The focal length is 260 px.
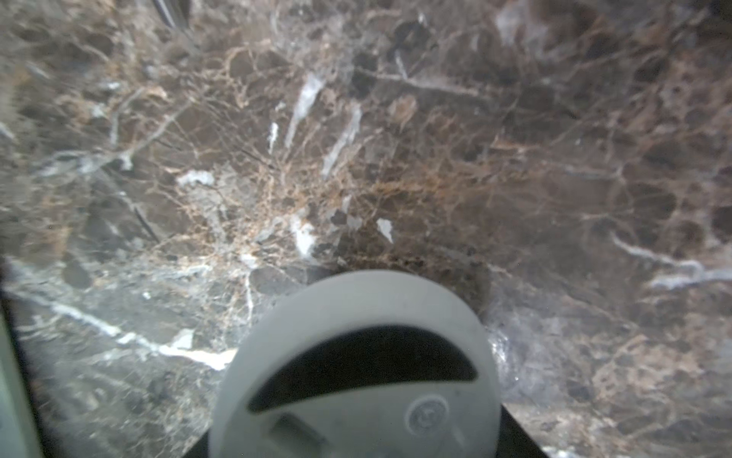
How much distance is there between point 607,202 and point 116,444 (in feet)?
0.799

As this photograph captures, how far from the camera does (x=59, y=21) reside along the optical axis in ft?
0.311

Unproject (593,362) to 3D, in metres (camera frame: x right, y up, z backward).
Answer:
(0.077, -0.039, -0.085)

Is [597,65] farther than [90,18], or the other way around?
[90,18]

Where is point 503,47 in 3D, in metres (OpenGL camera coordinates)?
(0.040, 0.050, -0.073)

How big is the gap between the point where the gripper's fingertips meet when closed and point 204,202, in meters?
0.088

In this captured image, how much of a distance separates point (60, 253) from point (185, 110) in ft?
0.305

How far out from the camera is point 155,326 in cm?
11.6

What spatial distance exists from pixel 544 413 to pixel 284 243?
4.36 inches

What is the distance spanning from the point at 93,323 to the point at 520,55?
200mm

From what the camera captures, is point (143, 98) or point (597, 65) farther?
point (143, 98)

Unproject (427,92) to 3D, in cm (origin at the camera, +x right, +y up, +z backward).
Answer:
(2.0, 4.1, -7.8)

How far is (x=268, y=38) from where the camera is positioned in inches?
3.28

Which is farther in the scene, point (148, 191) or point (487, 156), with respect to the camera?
point (148, 191)

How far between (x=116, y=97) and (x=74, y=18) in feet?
0.091

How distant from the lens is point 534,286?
84 millimetres

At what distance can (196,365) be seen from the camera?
4.60 inches

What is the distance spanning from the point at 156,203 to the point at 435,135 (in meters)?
0.110

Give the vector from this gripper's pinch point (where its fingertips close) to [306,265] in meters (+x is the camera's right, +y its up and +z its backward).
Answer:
(-0.022, 0.040, -0.002)

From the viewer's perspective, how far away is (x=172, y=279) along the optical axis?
0.110 m

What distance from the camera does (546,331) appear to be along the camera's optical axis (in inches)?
3.38

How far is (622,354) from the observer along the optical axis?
83mm

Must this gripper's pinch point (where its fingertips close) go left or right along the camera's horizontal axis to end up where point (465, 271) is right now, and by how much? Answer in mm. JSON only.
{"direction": "right", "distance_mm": 34}

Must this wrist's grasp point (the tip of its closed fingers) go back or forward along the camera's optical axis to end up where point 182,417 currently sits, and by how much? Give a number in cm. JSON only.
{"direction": "forward", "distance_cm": 3.0}

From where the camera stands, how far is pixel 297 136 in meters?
0.088
